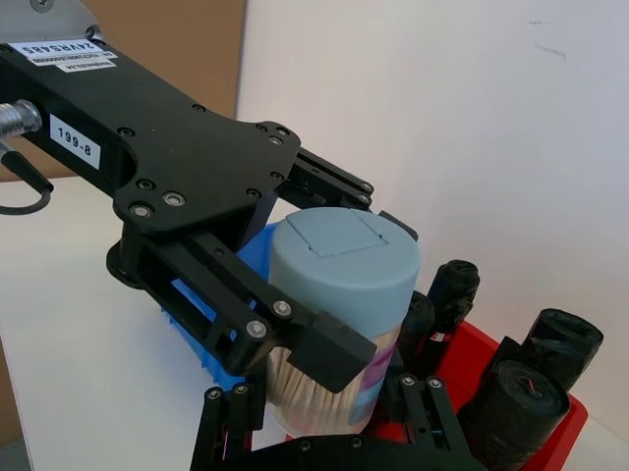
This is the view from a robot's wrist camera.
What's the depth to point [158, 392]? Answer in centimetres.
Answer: Point [158, 392] lies at roughly 36.4 centimetres from the camera.
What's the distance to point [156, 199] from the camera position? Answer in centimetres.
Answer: The scene depth at point [156, 199] is 10.3 centimetres.
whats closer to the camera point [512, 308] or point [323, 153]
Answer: The nearer to the camera, of point [512, 308] and point [323, 153], is point [512, 308].
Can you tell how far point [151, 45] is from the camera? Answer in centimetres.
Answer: Point [151, 45] has a depth from the camera of 68.5 centimetres.
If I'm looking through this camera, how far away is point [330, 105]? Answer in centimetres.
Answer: The depth of point [330, 105] is 64.6 centimetres.
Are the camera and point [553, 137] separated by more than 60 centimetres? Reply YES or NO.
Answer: NO
